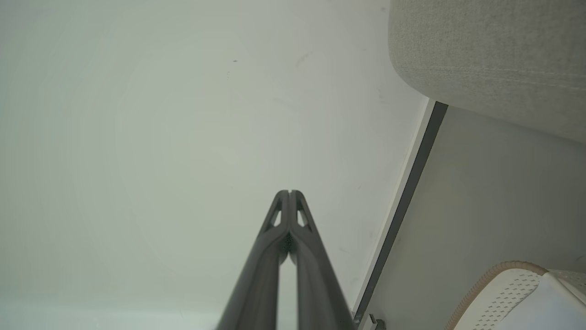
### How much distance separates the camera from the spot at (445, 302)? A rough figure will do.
61cm

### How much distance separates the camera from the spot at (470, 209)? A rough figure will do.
55cm

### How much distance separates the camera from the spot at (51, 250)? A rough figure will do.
78cm

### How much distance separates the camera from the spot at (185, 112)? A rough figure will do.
60cm

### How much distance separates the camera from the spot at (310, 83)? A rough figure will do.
58cm

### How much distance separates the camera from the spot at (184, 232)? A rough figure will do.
79cm

